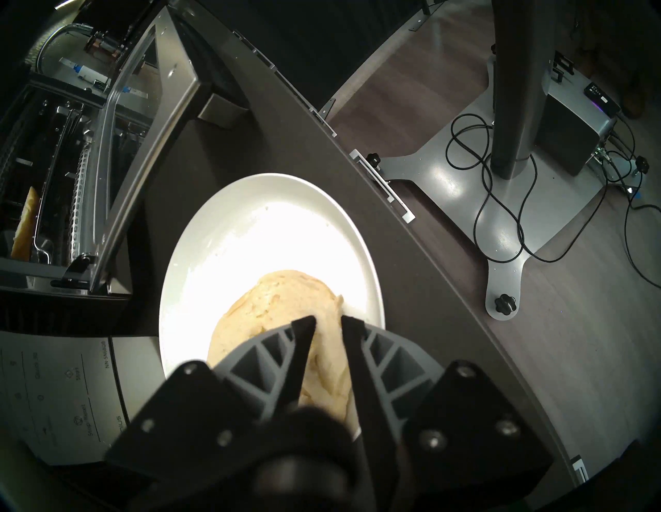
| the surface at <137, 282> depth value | 26 cm |
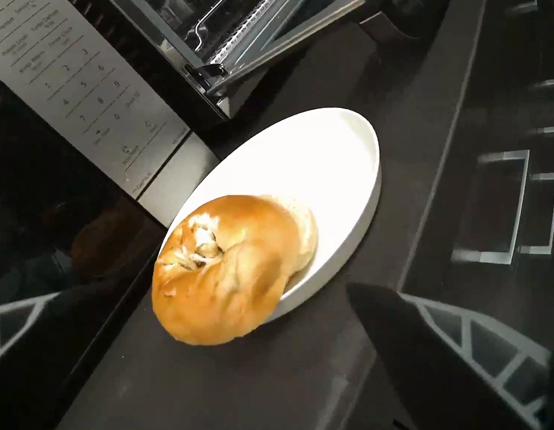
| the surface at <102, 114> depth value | 27 cm |
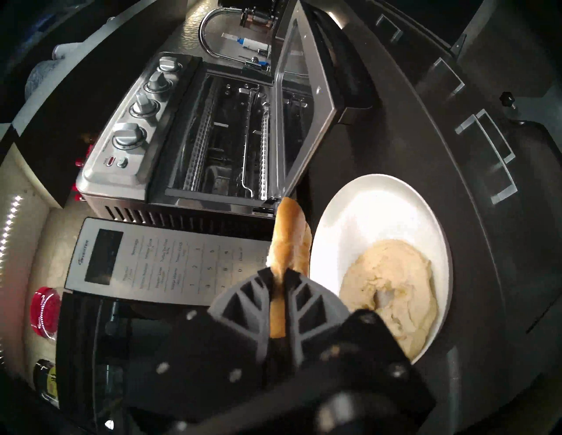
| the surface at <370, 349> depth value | 6 cm |
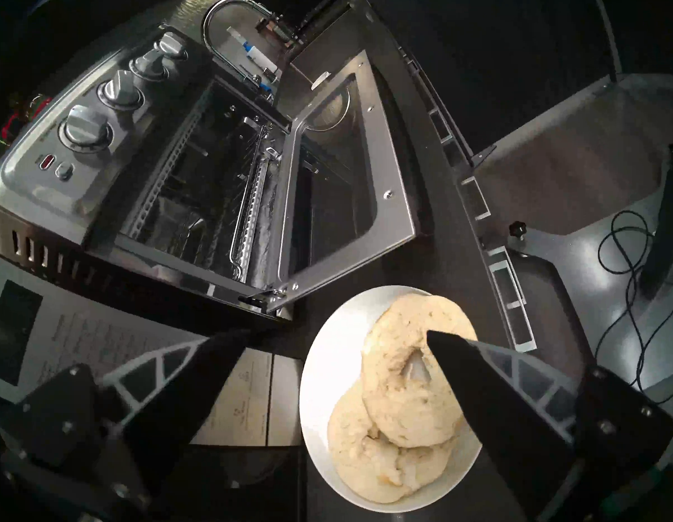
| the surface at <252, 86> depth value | 102 cm |
